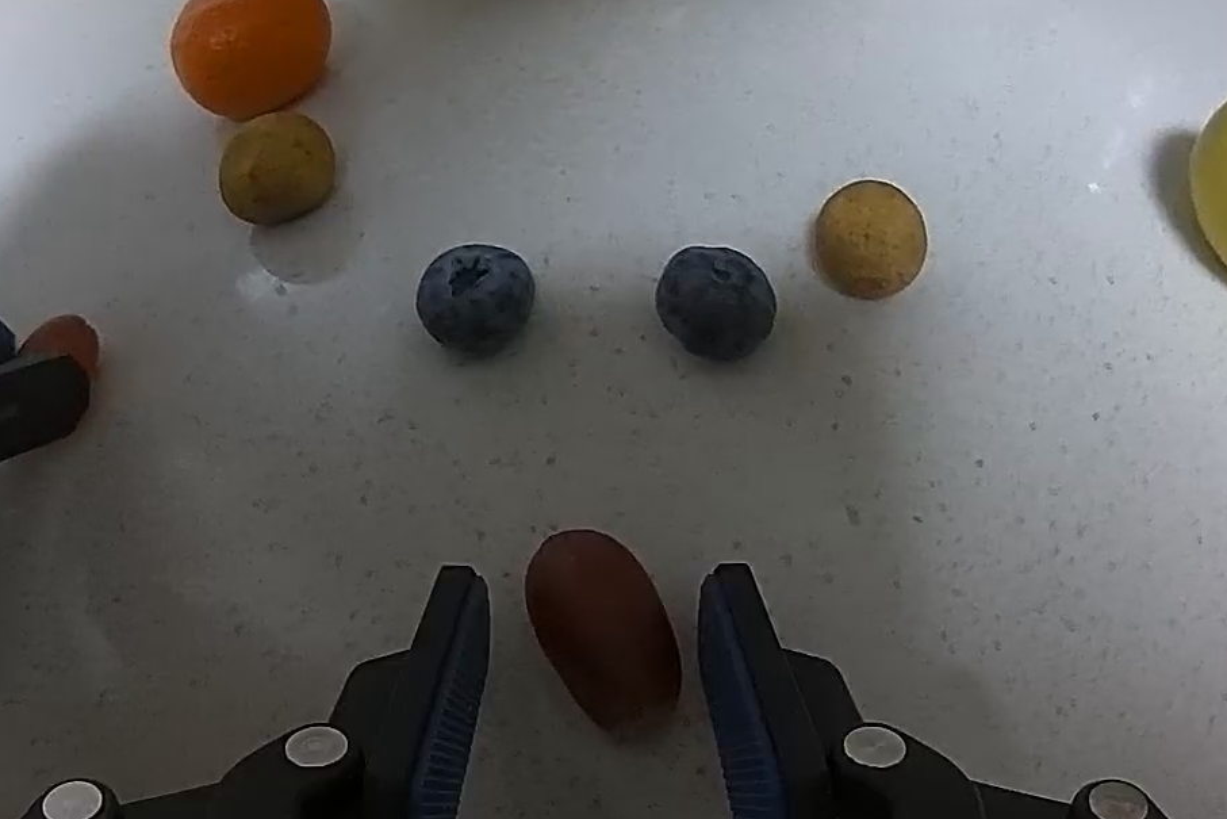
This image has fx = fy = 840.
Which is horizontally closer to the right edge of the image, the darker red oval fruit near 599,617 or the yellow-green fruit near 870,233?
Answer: The yellow-green fruit
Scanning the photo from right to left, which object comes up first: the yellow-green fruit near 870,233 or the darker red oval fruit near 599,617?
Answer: The yellow-green fruit
